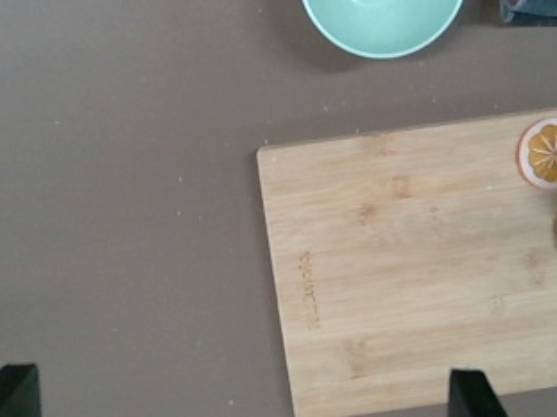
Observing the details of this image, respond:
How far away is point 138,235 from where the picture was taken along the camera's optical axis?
0.578m

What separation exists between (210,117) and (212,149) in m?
0.026

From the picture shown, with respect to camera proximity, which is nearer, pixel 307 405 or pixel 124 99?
pixel 124 99

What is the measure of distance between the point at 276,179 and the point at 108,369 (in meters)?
0.221

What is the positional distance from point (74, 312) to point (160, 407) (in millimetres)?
111

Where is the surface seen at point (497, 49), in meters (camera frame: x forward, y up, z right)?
(0.536, 0.127, 0.174)

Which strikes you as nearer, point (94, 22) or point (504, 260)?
point (94, 22)

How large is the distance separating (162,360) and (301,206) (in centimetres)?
18.2

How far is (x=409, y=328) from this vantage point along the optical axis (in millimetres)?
586

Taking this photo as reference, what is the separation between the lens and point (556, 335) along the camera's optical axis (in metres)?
0.589

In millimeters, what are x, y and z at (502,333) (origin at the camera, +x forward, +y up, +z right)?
(589, -104, 188)

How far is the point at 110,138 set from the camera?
0.556m

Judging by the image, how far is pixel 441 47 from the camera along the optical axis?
0.536 metres

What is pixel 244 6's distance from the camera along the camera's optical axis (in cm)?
52.8

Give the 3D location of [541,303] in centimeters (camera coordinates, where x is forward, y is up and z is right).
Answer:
(58.0, -7.8, 21.9)

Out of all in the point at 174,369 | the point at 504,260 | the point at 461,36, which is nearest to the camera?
the point at 461,36

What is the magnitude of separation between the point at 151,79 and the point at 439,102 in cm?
23.0

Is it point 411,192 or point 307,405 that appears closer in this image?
point 411,192

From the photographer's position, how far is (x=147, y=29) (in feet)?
1.747

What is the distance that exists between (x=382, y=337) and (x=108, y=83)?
305 millimetres

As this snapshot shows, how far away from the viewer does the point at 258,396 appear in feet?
2.022

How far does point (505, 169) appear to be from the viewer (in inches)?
21.58

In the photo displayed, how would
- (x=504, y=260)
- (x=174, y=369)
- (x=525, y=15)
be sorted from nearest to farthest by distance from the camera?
(x=525, y=15) < (x=504, y=260) < (x=174, y=369)
